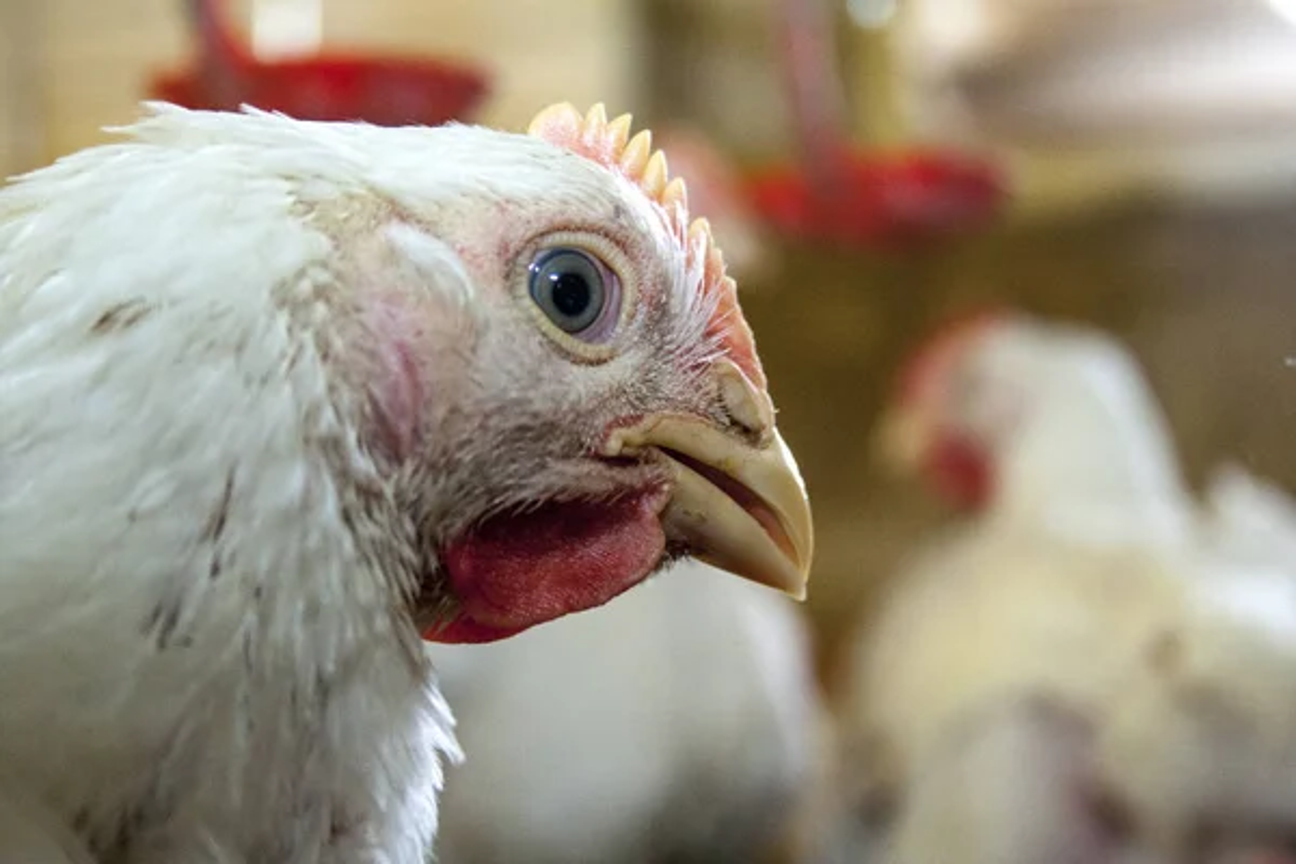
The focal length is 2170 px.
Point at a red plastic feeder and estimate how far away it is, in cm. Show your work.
Location: (882, 199)
Endpoints: (752, 204), (1005, 193)
Size in the image = sqrt((1005 - 752)^2 + (204 - 193)^2) = 253 px
True size ≈ 33.0 cm
Depth = focal length * true size / size in the image = 2170 * 33.0 / 253 = 283.0 cm
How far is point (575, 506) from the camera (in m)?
1.388
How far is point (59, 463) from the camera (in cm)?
122.1
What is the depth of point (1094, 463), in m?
3.285
